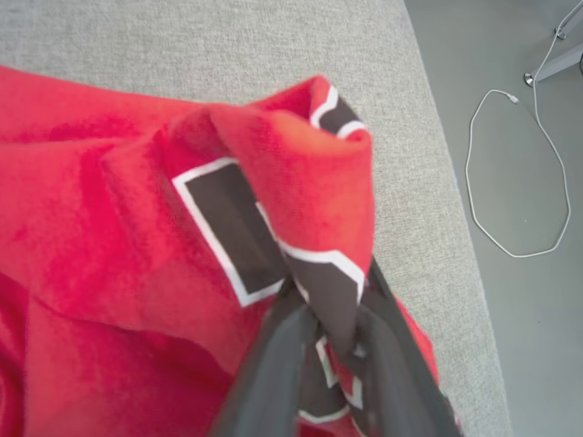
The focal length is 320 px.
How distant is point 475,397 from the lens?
0.163 meters

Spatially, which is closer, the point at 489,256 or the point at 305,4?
the point at 305,4

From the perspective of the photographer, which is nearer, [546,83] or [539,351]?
[539,351]

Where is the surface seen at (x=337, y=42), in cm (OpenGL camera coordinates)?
(3.0, 11.4, -20.4)

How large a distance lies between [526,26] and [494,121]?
15.96 inches

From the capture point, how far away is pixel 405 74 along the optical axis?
216 millimetres

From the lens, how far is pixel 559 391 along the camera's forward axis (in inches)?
28.07

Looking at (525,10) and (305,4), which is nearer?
(305,4)

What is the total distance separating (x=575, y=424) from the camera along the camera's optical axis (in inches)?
28.50

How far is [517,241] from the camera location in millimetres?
785

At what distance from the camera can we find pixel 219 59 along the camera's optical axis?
174 millimetres

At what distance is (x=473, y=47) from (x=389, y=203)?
951 mm

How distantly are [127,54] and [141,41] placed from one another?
0.010 m

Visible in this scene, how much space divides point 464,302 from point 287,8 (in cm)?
21.1

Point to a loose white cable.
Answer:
(566, 183)

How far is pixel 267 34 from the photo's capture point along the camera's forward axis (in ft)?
0.616

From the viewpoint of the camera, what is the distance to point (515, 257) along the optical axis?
774 millimetres

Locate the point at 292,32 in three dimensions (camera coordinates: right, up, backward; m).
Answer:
(0.001, 0.113, -0.194)
